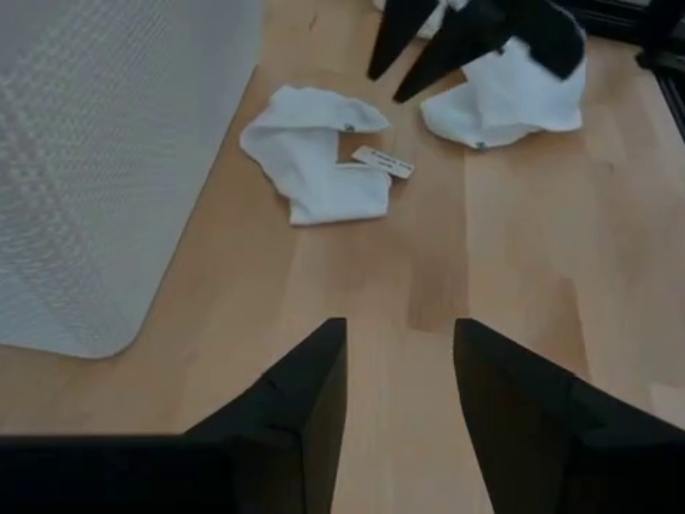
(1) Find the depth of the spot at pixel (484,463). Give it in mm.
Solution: I'd say 87 millimetres.
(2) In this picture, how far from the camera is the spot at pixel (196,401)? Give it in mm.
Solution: Its depth is about 267 millimetres.
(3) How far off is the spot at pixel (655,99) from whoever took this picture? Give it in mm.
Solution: I'd say 525 millimetres.
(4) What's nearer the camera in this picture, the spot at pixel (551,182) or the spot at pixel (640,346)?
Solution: The spot at pixel (640,346) is in front.
